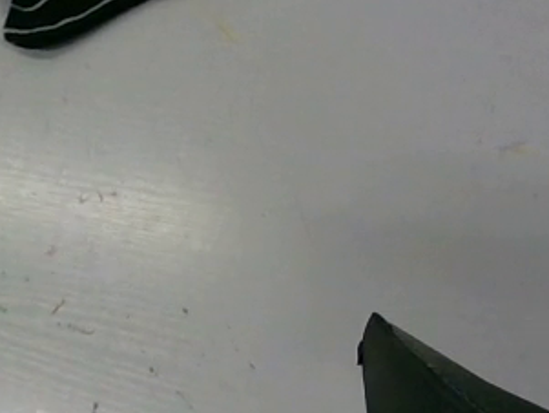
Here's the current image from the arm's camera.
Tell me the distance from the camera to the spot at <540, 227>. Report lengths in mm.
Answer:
326
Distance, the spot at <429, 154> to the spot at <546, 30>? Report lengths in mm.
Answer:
76
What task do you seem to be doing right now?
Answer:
No clear task can be seen
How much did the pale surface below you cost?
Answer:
I can't tell its cost from this photo.
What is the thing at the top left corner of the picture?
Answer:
Something black with pale stripes, partly in view
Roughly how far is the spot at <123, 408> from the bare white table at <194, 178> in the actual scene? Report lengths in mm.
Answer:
113
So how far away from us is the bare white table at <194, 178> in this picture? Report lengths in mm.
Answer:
342
